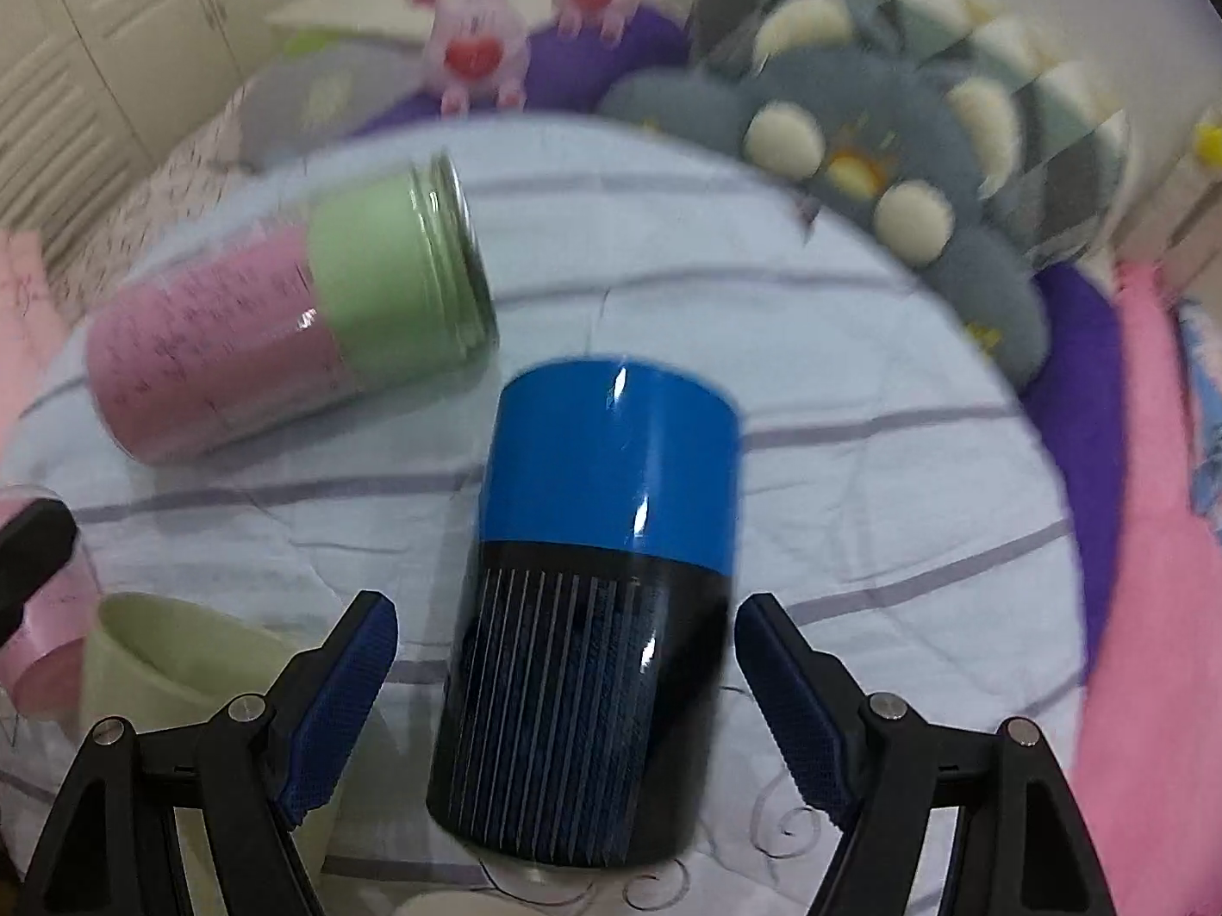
Checking: how far is the blue-and-black cup at (599, 613) from my camera right now (cm)?

10.4 centimeters.

Could you tell me whether the blue-and-black cup at (599, 613) would fit into a gap 10 centimeters wide?

Yes.

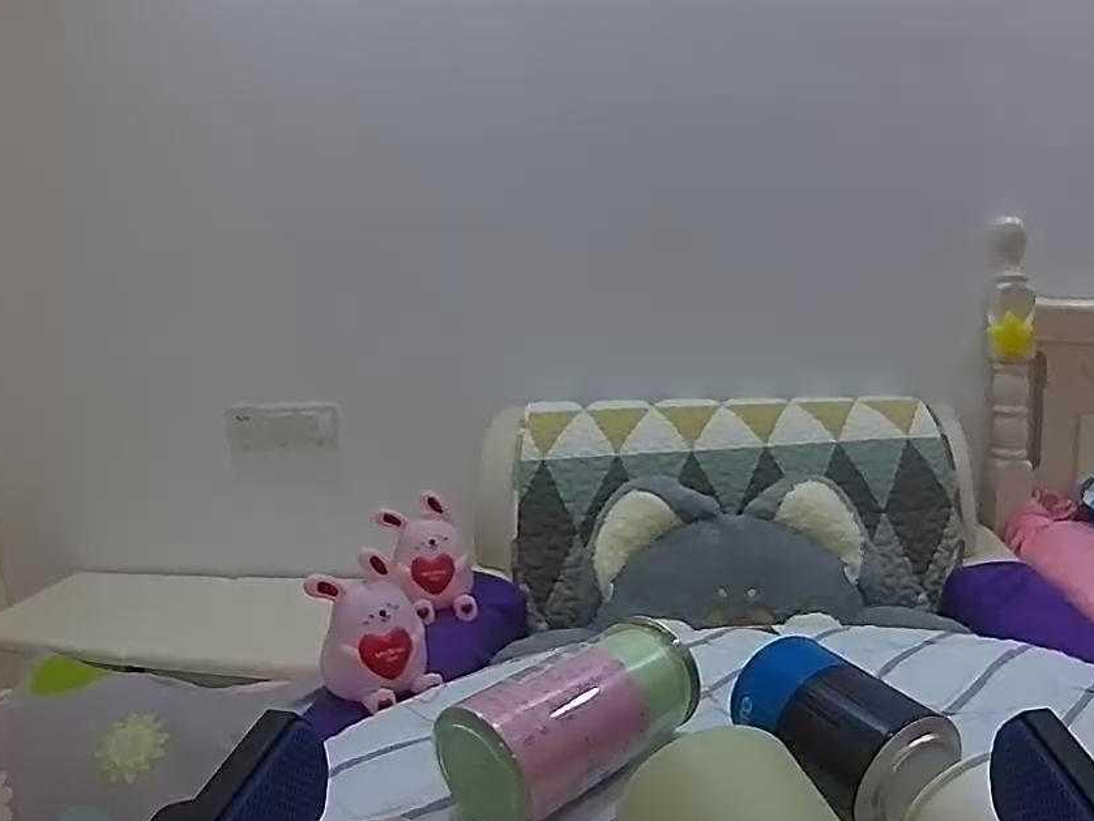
Checking: how far is the pink-and-green tumbler at (564, 742) from my camera right now (cm)?

35.0 centimeters.

Could you tell me whether the pink-and-green tumbler at (564, 742) would fit into a gap 14 centimeters wide?

Yes.

